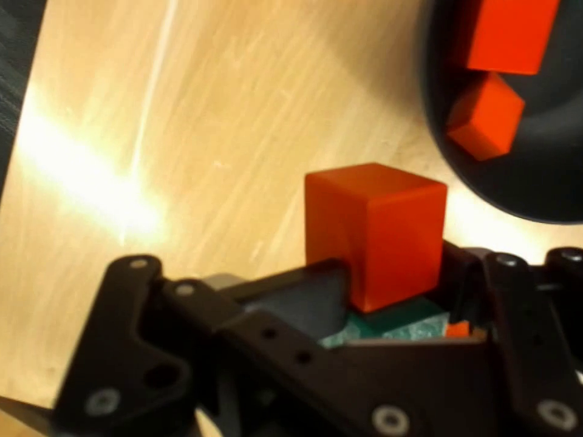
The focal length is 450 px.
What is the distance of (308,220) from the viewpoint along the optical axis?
153 mm

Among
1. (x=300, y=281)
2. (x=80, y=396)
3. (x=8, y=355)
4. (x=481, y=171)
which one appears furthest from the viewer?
(x=8, y=355)

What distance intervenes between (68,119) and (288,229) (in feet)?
0.473

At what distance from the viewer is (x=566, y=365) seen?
7.6cm

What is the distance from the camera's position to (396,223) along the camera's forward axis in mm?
128

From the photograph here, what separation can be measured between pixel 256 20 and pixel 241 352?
199 millimetres

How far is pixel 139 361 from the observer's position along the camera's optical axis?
0.085 m

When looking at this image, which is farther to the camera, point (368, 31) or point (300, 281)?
point (368, 31)

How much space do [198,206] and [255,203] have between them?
0.117ft

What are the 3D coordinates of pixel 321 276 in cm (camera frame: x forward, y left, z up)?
(11.8, -0.8, -1.5)

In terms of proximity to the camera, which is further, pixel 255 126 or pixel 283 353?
pixel 255 126

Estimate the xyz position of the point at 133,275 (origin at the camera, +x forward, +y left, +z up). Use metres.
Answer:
(0.112, 0.040, -0.014)

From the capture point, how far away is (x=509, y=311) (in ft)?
0.310

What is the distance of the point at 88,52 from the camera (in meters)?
0.238

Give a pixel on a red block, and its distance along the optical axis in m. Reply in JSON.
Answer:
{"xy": [403, 249], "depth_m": 0.132}

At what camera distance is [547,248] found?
0.992 feet

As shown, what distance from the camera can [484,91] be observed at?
0.213 m

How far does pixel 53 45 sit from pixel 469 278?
235mm
